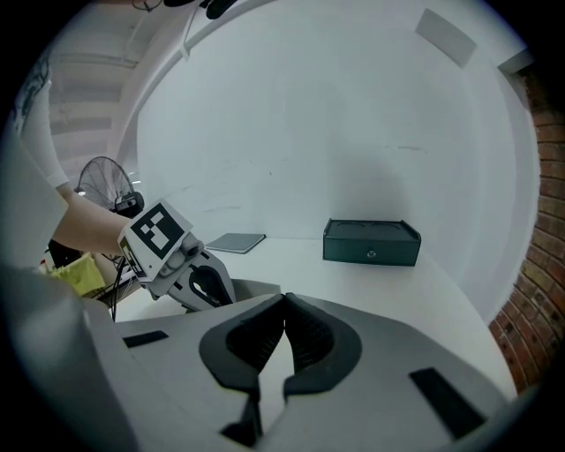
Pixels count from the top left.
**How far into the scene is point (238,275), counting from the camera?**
~34.5 cm

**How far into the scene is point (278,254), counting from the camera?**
~43.4 cm

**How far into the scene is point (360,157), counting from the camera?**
~36.7 cm

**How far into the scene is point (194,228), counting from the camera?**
~78.7 cm

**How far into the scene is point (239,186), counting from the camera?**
~56.4 cm

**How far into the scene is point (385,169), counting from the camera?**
~34.8 cm

